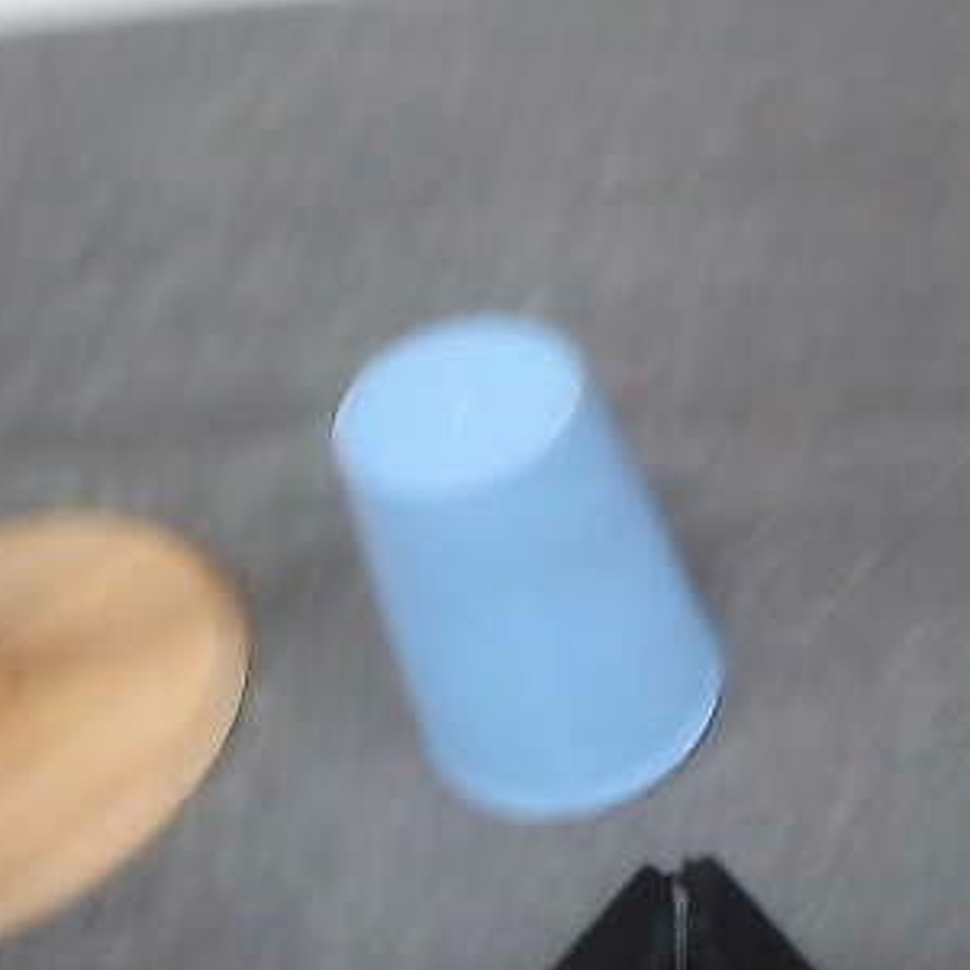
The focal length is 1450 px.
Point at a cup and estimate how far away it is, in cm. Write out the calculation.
Pixel: (552, 633)
Endpoints: (446, 324), (606, 804)
Apparent span = sqrt((606 - 446)^2 + (804 - 324)^2) = 506 px
Actual span: about 12.6 cm
Depth = focal length * actual span / apparent span = 1450 * 12.6 / 506 = 36.1 cm
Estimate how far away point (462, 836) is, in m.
0.374
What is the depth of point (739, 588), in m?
0.414
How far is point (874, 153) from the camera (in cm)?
54.7
